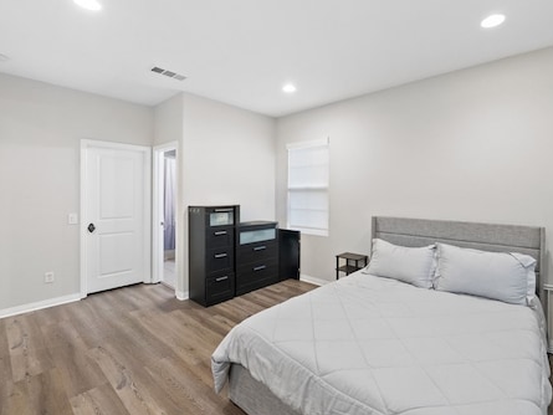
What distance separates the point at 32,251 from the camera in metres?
3.84

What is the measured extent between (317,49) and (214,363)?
2.71 m

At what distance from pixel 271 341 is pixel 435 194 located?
7.96 feet

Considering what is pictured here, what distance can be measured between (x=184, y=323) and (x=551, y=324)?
3.61 meters

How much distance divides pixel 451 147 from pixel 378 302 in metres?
1.92

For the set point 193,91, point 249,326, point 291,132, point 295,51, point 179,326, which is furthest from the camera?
point 291,132

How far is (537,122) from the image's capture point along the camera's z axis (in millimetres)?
2279

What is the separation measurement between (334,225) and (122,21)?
3236 millimetres

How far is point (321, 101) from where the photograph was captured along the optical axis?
4.00m

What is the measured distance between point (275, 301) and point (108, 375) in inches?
74.9

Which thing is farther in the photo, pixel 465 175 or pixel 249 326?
pixel 465 175

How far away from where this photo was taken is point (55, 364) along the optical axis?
2645mm

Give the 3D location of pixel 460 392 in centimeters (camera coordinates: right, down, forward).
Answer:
(83, 82, 119)

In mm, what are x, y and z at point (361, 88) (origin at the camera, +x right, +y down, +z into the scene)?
(1128, -1552, 3465)

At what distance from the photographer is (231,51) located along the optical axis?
8.90 feet

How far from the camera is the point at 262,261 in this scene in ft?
14.4

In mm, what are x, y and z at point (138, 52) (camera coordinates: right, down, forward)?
(-1304, -1521, 2869)

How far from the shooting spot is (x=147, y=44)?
8.80ft

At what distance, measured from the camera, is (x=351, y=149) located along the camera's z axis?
3.83m

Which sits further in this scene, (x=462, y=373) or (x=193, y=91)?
(x=193, y=91)

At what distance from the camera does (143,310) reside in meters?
3.73

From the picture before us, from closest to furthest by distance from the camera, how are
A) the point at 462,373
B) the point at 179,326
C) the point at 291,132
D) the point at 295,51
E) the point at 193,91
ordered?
1. the point at 462,373
2. the point at 295,51
3. the point at 179,326
4. the point at 193,91
5. the point at 291,132

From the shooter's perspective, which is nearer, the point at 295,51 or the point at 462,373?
the point at 462,373
